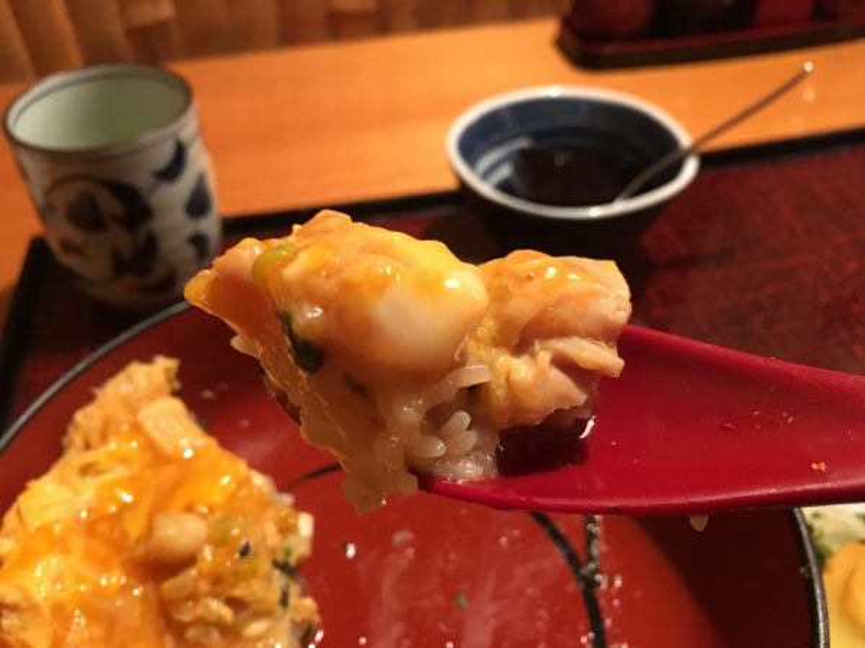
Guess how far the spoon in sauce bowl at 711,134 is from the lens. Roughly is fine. 544 mm.
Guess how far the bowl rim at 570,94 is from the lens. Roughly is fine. 578 mm.
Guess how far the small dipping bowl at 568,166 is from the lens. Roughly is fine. 565 mm.
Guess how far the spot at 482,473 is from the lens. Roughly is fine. 394 mm.
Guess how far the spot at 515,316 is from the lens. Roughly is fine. 387 mm.
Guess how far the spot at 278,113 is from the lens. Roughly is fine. 691 mm.
